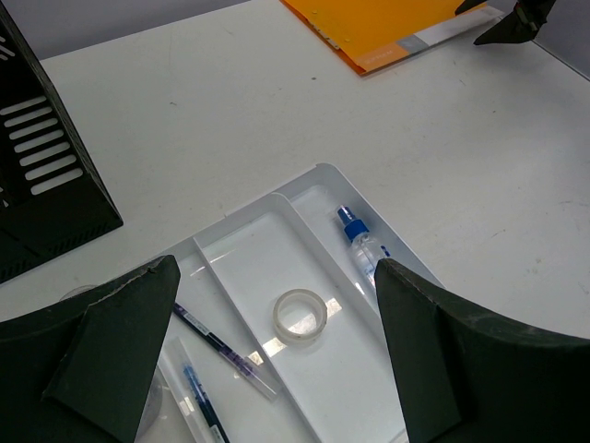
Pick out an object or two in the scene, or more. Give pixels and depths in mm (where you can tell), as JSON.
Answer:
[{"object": "clear tape roll", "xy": [300, 314]}, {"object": "blue cap", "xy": [357, 229], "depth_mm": 384}]

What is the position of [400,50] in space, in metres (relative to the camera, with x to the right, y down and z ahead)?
(0.175, -0.272, 0.560)

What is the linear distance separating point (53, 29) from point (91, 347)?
584 mm

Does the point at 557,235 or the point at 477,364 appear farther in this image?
the point at 557,235

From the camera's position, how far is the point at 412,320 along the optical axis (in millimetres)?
105

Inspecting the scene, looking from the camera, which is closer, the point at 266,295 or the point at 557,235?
the point at 266,295

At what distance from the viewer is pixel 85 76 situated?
50.9cm

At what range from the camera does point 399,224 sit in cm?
42.1

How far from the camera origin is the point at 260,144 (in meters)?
0.467

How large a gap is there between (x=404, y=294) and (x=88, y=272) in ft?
1.169

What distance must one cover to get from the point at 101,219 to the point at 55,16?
327 millimetres

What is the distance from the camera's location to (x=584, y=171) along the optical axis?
476 millimetres

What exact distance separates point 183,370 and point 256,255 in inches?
5.19

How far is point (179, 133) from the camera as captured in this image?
0.469 m

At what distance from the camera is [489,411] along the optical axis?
0.217 feet

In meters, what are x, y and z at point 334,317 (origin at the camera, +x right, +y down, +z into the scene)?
(0.046, 0.091, 0.360)

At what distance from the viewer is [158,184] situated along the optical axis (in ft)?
1.408

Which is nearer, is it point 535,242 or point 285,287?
point 285,287
